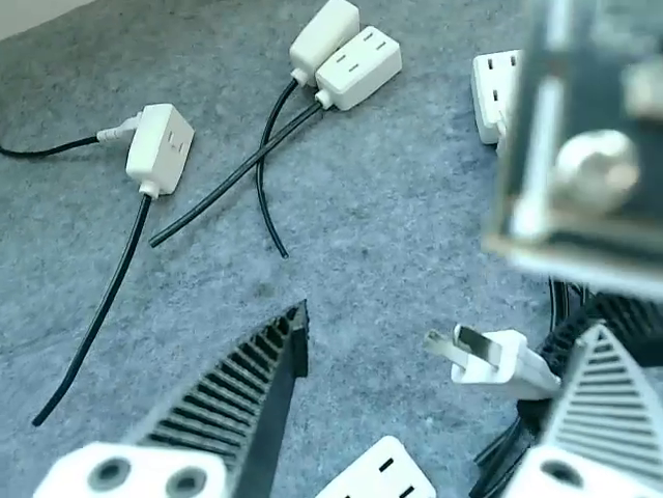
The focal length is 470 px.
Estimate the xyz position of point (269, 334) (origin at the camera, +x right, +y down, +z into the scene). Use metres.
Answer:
(-0.015, 0.021, 0.115)

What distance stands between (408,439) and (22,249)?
24.8cm

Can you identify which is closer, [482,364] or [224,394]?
[224,394]

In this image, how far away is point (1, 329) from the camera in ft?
0.858

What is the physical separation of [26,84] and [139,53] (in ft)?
0.304

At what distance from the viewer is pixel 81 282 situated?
26.5 centimetres

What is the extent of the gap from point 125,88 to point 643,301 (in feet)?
1.083

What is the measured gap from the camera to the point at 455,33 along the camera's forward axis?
0.953 feet

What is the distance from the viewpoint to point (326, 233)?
24.8 cm

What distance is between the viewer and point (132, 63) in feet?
1.111

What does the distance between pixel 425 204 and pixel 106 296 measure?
17.2 cm

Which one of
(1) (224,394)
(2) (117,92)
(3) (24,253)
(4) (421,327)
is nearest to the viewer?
(1) (224,394)

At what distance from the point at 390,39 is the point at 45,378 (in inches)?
10.45

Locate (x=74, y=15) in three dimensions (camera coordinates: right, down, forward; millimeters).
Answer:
(-209, -190, 380)

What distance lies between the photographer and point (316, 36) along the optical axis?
28.0cm

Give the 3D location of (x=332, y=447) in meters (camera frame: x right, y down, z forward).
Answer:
(0.000, 0.086, 0.203)

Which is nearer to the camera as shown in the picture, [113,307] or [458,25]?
[113,307]

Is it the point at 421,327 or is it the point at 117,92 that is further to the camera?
the point at 117,92

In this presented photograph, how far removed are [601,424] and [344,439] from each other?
137 millimetres

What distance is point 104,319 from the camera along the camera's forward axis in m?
0.240

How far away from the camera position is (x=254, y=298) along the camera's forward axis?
0.789ft

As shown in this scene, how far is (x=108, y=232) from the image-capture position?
0.907ft

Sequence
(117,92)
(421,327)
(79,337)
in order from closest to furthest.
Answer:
(421,327) < (79,337) < (117,92)
